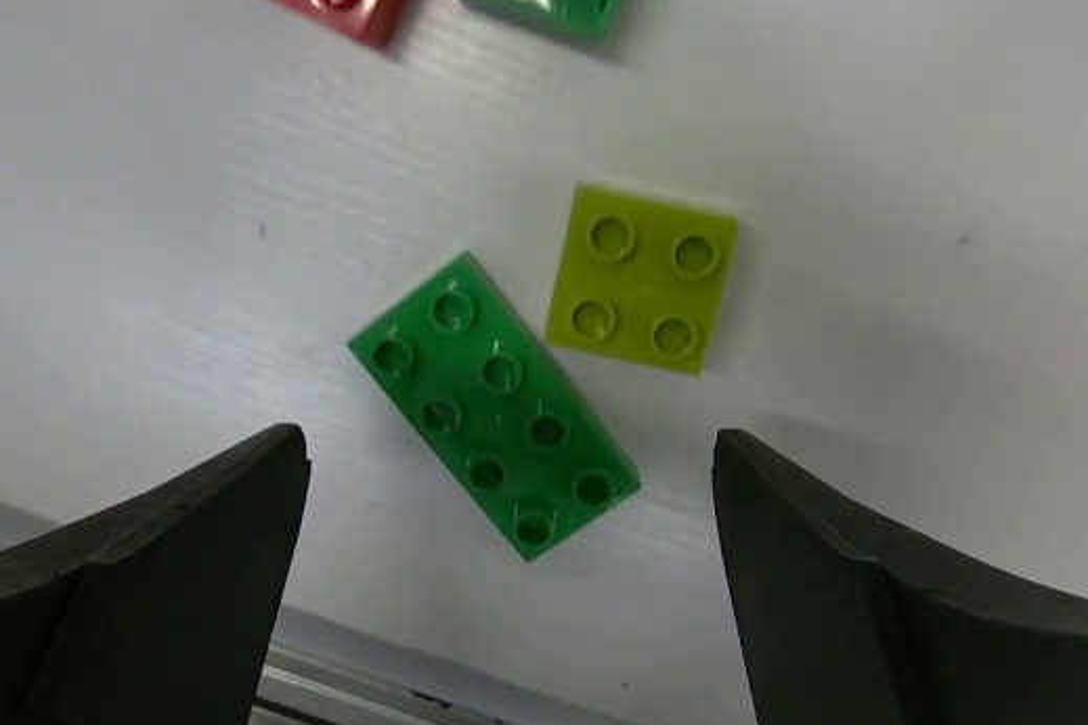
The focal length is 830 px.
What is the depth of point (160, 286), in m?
0.182
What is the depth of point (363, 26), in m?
0.148
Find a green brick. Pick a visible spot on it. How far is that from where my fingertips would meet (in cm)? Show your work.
Where the fingertips would meet: at (506, 447), depth ≈ 14.9 cm
Green brick: at (451, 353), depth ≈ 17.4 cm
Ahead = object depth − fingertip depth = 17.4 − 14.9 = 2.5 cm
Right of the fingertips ≈ -1.2 cm
Down from the fingertips ≈ -1.7 cm
Straight-line distance = √(ahead² + right² + down²) = √(2.5² + (-1.2)² + (-1.7)²) = 3.3 cm
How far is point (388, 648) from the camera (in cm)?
20.1
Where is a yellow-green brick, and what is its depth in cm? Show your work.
Location: (638, 294)
Edges: (562, 262), (721, 298)
Size in the image = √((721 − 562)² + (298 − 262)²) = 163 px
Real size ≈ 3.1 cm
Distance = focal length × real size ÷ size in the image = 830 × 3.1 ÷ 163 = 15.8 cm
